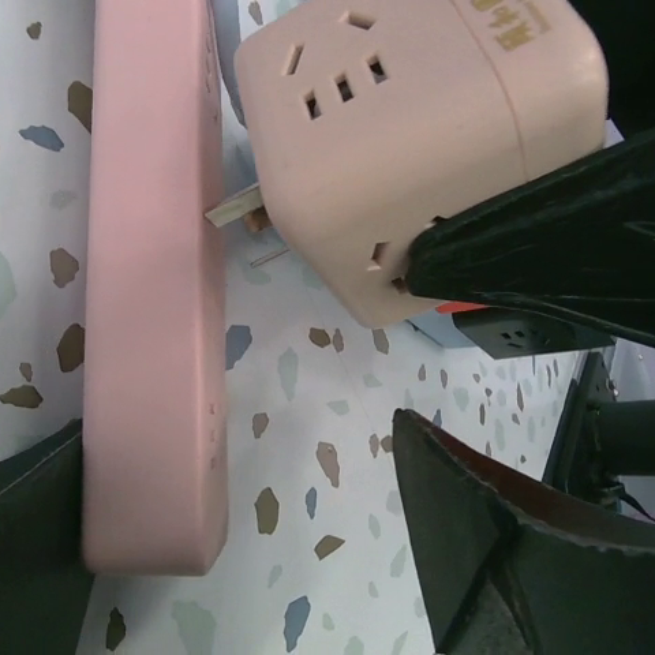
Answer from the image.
<question>The arm nudges the plug seen at (396, 112) directly toward the pink power strip seen at (154, 415). In which image direction does the plug seen at (396, 112) move, right or left?</question>
<answer>Left</answer>
<question>If the arm slides the pink power strip seen at (154, 415) to the right in the image, does that move it away from or toward the plug seen at (396, 112)?</question>
<answer>Toward</answer>
